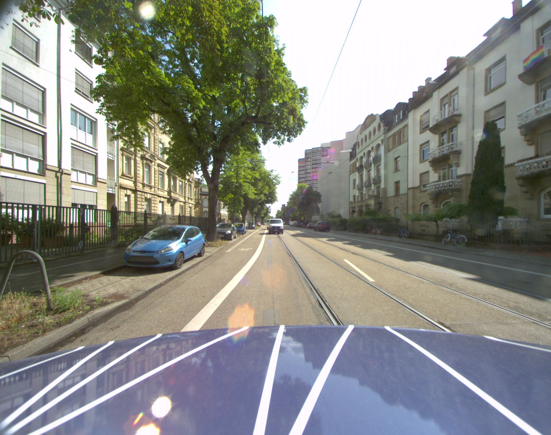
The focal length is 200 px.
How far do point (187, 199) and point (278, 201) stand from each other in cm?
2731

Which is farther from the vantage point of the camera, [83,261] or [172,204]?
[172,204]

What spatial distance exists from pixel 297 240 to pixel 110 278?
1345cm

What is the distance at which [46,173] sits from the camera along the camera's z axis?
1336 cm

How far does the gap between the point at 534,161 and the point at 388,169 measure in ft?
62.5

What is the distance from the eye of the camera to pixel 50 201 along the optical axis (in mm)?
13543

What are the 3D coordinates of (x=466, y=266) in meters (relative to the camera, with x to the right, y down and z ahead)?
(7.42, 1.89, 7.56)

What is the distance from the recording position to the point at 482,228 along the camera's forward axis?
451 inches

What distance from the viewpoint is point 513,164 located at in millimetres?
14628

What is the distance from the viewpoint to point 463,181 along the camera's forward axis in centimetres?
1824

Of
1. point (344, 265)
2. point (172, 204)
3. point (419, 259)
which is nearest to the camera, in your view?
point (344, 265)

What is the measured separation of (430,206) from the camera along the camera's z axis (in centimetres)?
2247

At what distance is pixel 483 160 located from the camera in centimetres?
1176

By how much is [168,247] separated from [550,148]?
73.8ft

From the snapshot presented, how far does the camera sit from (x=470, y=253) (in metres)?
10.5

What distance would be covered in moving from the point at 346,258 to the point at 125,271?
8.12 metres

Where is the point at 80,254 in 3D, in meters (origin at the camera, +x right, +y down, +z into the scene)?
(-8.25, 1.59, 9.00)

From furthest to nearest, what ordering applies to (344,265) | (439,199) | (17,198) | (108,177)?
1. (439,199)
2. (108,177)
3. (17,198)
4. (344,265)

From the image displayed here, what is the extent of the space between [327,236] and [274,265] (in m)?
15.5

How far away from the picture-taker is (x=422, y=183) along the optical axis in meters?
24.1

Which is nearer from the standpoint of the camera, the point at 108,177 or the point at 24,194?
the point at 24,194

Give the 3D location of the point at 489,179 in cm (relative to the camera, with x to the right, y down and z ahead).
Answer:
(1242, -216, 1143)

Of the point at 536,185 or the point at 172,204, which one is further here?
the point at 172,204
